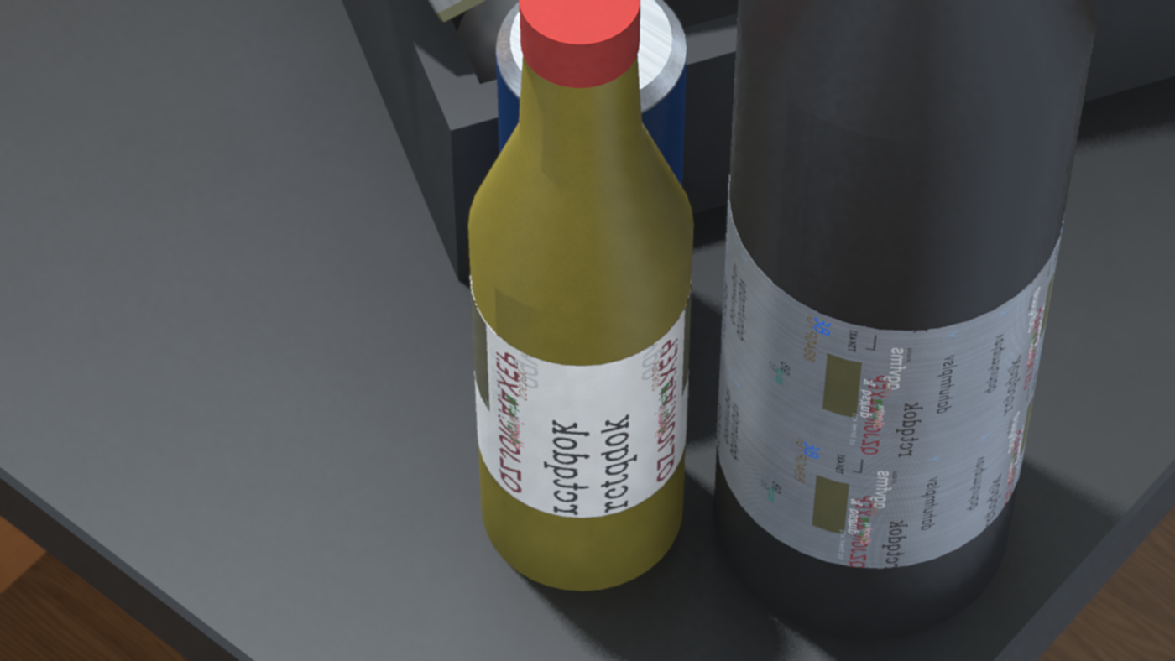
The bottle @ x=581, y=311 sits 97.0 centimetres from the camera.
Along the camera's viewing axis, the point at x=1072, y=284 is 114.8 centimetres out.
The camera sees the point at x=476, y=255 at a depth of 98.2 centimetres.
